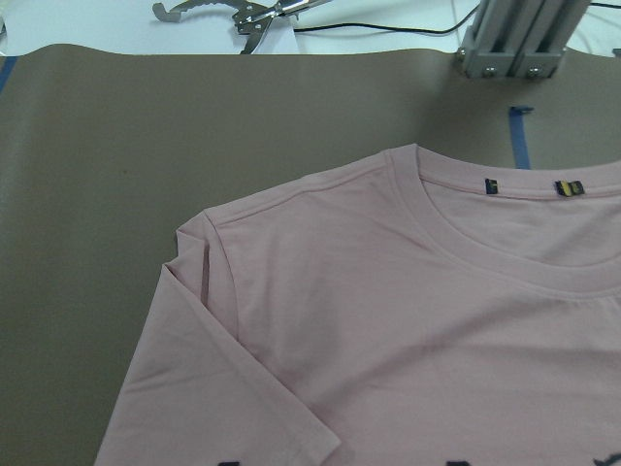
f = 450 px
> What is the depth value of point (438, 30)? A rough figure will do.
About 21 in from the camera.
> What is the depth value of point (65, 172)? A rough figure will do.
About 13 in from the camera.
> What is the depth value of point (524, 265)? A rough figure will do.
About 11 in from the camera.
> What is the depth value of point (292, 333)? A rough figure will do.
About 10 in from the camera.
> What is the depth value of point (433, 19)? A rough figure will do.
About 21 in from the camera.
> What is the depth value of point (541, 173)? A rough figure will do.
About 12 in from the camera.
